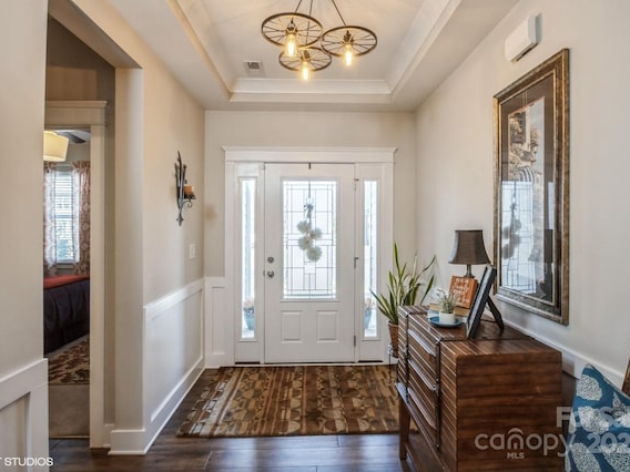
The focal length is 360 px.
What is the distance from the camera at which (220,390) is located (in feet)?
10.2

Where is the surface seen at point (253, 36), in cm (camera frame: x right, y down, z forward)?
(-45, -146, 263)

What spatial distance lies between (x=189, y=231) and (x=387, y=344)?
7.43 ft

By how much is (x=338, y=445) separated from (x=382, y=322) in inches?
61.5

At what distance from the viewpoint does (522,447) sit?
136 cm

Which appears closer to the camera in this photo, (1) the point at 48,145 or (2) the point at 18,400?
(2) the point at 18,400

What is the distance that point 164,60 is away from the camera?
2535 millimetres

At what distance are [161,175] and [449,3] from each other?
2104 millimetres

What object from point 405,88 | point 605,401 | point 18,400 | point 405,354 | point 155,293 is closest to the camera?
point 605,401

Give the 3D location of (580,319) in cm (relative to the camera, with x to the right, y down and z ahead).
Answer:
(107, 34, 145)

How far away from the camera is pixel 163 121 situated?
2588 mm

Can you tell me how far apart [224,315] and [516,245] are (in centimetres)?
277

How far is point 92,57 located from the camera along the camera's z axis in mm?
2349

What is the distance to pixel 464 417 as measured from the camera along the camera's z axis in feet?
4.43

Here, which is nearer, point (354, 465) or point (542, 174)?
point (542, 174)

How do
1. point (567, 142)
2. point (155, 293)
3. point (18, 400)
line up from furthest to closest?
point (155, 293), point (567, 142), point (18, 400)

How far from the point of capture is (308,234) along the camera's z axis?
368cm

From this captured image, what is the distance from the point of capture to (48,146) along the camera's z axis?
11.7ft

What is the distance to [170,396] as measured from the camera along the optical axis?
2.71 m

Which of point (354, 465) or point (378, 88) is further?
point (378, 88)

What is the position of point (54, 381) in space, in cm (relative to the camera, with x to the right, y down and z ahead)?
(-237, 133, 328)

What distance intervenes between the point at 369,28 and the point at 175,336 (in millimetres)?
2729

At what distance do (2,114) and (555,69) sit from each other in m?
2.14
